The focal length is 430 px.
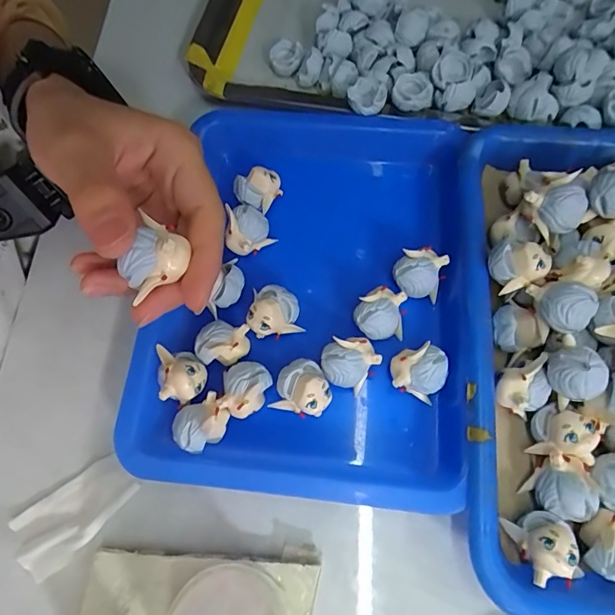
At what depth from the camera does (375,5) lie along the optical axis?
28.7 cm

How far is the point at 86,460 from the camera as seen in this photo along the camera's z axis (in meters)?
0.232

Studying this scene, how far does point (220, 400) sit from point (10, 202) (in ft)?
0.474

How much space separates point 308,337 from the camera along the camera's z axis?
249mm

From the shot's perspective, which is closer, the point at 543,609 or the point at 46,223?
the point at 543,609

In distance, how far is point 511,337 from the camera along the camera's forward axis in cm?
21.8

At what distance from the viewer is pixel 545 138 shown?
0.837ft

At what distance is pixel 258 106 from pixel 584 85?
20.1 centimetres

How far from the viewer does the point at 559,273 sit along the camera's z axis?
0.214 m

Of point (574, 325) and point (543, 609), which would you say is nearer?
point (543, 609)

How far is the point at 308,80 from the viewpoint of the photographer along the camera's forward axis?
0.972ft

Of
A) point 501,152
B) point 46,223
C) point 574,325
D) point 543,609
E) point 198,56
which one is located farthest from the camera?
point 198,56

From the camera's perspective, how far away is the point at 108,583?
0.202 metres

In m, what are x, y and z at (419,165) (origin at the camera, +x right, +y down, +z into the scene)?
(0.071, -0.089, 0.273)

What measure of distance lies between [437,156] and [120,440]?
0.238 m

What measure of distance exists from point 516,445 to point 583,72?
0.736ft

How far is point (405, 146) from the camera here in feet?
0.885

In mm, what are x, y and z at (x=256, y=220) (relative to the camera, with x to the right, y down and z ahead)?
(-29, -50, 250)

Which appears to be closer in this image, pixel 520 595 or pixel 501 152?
pixel 520 595

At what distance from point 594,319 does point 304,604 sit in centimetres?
18.8

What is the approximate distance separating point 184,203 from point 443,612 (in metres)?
0.217

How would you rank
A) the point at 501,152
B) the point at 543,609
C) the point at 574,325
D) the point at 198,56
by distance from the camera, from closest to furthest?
the point at 543,609 → the point at 574,325 → the point at 501,152 → the point at 198,56

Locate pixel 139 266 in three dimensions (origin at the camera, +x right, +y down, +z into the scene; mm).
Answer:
(-63, -15, 162)
